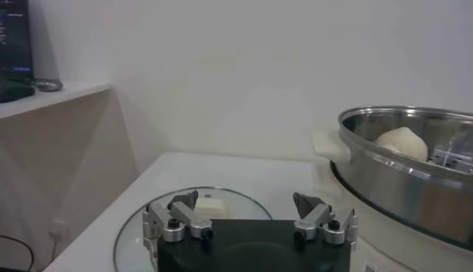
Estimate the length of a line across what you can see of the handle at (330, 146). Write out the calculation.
Physical span ≈ 4.2 cm
Opposite edges: (313, 146), (347, 146)
Apparent span = 347 − 313 = 34 px
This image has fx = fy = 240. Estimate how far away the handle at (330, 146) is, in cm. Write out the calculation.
Depth = focal length × physical span / apparent span = 240 × 4.2 / 34 = 29.6 cm
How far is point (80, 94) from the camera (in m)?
0.62
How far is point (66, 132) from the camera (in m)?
0.82
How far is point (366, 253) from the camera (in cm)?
30.3
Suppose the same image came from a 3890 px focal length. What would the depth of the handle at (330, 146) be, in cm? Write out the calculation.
Depth = focal length × physical span / apparent span = 3890 × 4.2 / 34 = 480.5 cm
